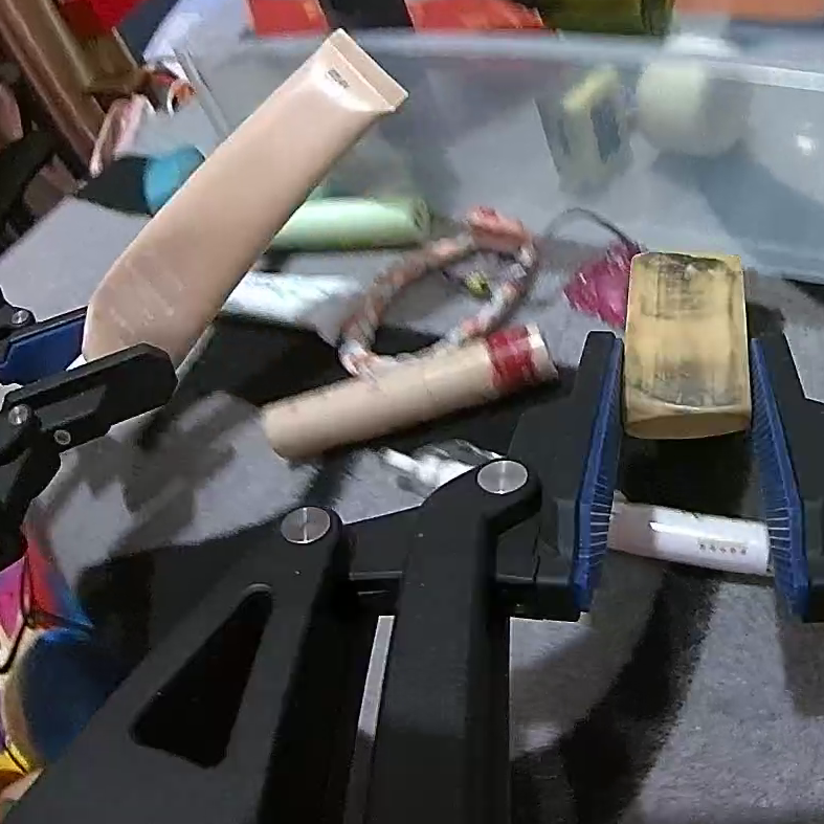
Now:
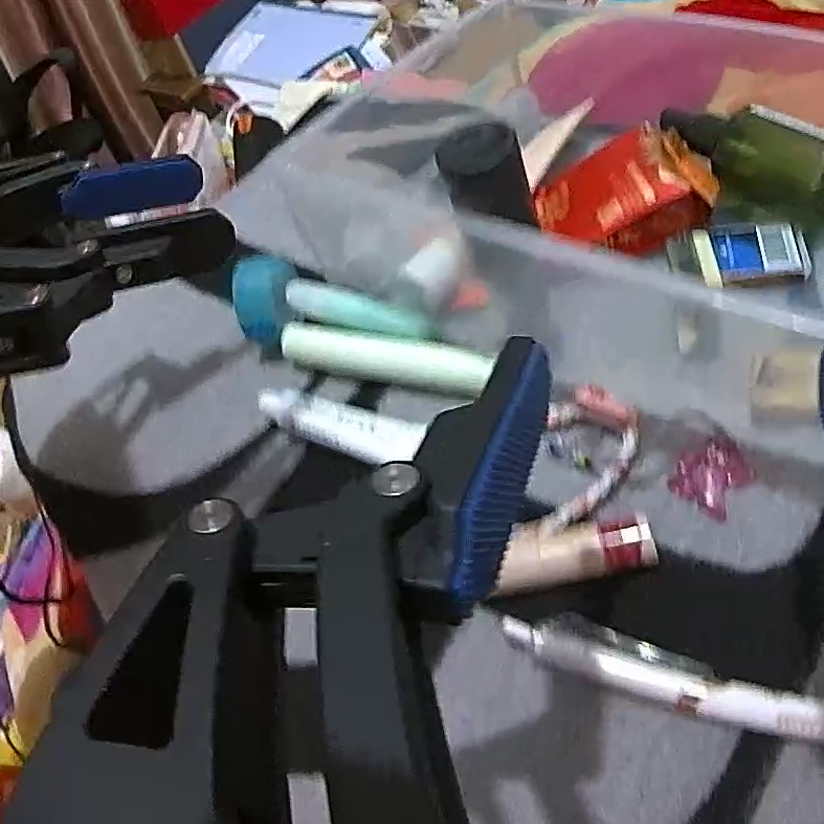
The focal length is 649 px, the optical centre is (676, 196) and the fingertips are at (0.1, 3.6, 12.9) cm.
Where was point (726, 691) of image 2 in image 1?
[638, 518]
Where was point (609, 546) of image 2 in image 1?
[498, 359]
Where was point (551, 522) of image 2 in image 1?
[441, 349]
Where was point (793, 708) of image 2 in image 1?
[719, 534]
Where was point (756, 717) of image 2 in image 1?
[677, 550]
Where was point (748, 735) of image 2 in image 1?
[671, 575]
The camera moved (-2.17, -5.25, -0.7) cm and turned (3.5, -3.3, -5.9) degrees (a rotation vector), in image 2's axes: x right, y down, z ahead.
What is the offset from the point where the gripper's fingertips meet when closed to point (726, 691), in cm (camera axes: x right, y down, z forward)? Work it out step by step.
Match in image 1: (638, 518)
Lens distortion: too large to triangulate
Estimated depth ≈ 12.9 cm
Right of the camera ≈ 1.3 cm
Down from the camera ≈ 12.6 cm
From the fingertips = (right, down, depth) − fingertips = (1.3, 12.6, 12.9) − (0.1, 3.6, 12.9) = (1.2, 9.0, 0.0) cm
Between the fingers? no
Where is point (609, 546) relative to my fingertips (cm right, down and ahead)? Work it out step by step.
Match in image 1: (498, 359)
Lens distortion: too large to triangulate
Estimated depth ≈ 16.1 cm
Right of the camera ≈ -1.9 cm
Down from the camera ≈ 9.7 cm
From the fingertips = (right, down, depth) − fingertips = (-1.9, 9.7, 16.1) − (0.1, 3.6, 12.9) = (-2.0, 6.1, 3.2) cm
Between the fingers? no
